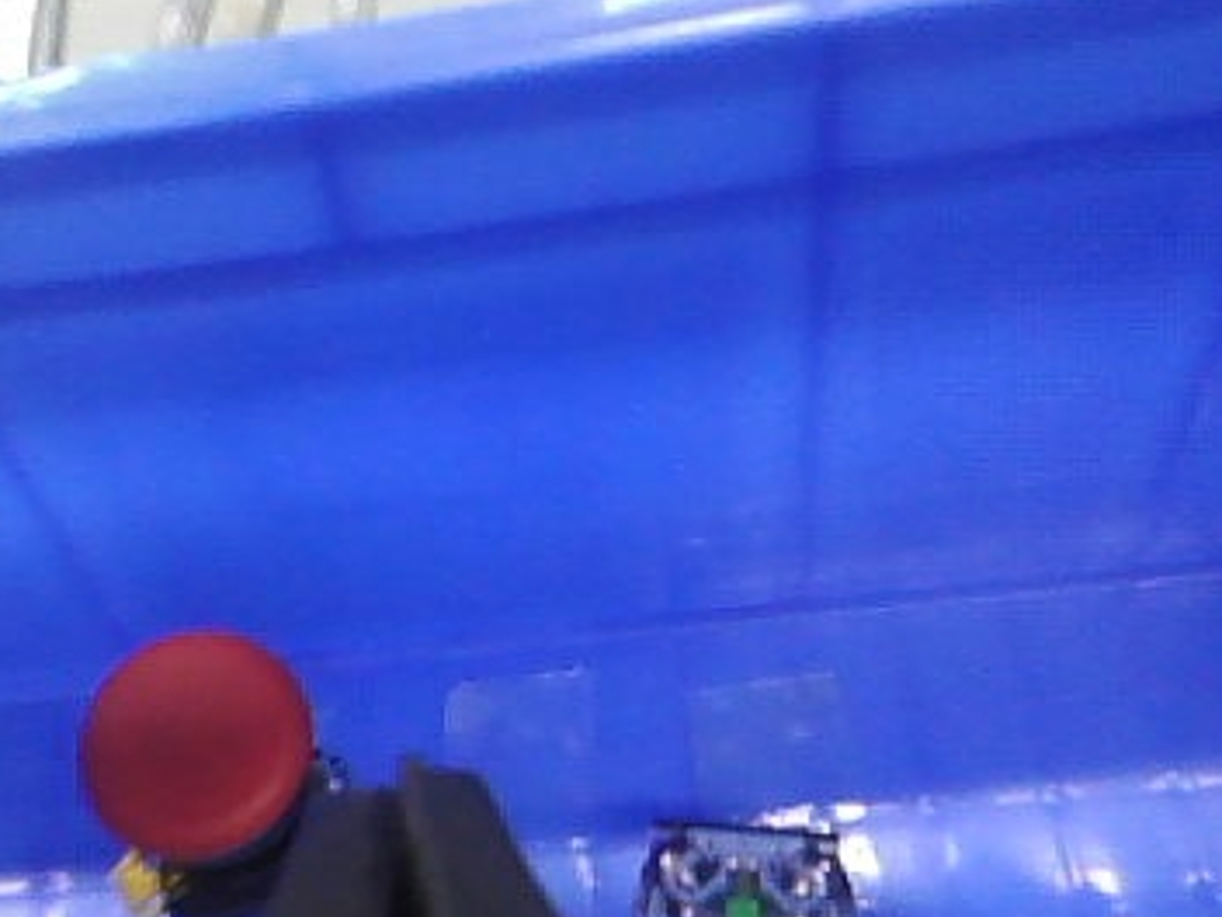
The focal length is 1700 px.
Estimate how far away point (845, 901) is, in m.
0.281
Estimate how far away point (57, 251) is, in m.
0.246
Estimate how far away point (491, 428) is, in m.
0.282
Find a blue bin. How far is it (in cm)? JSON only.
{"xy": [876, 380], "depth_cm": 27.4}
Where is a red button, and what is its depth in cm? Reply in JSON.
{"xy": [196, 752], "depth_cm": 26.3}
